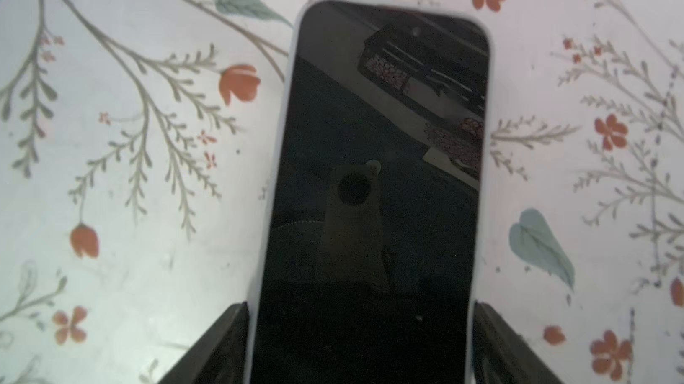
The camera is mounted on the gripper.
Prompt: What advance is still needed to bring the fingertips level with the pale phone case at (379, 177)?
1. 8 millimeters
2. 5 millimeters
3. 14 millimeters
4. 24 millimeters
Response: 4.

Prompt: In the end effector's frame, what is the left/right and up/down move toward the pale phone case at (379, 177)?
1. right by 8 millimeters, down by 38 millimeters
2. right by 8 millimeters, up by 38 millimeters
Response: 2.

